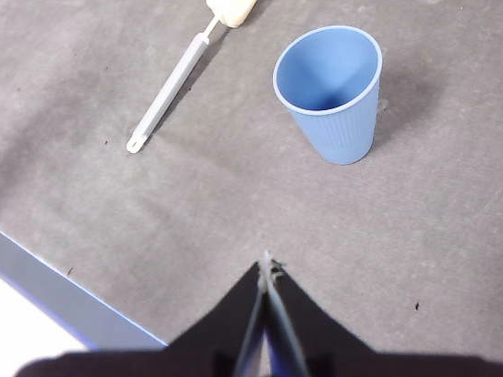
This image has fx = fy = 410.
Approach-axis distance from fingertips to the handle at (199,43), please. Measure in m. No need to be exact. 0.41
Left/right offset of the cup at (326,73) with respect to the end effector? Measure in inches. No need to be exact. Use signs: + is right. 2
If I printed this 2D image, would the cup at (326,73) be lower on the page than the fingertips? no
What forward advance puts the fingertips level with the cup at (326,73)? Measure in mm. 266
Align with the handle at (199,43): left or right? left
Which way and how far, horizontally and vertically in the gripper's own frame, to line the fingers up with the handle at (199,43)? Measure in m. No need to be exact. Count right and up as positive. (-0.08, 0.06)
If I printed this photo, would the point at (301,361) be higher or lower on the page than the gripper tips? lower
